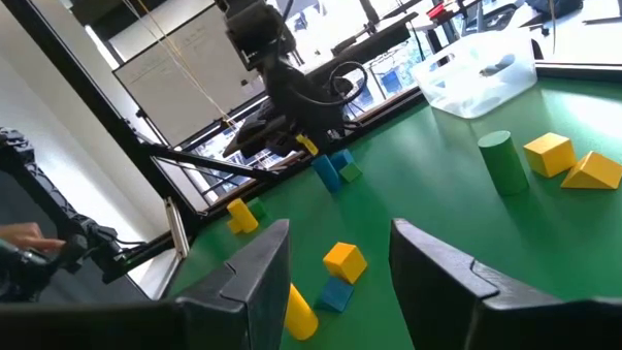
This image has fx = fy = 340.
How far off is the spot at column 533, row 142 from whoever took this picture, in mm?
about 347 mm
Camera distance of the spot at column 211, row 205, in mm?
about 851 mm
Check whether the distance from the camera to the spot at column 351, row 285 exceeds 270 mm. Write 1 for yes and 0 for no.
1
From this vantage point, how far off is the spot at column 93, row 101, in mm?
about 686 mm
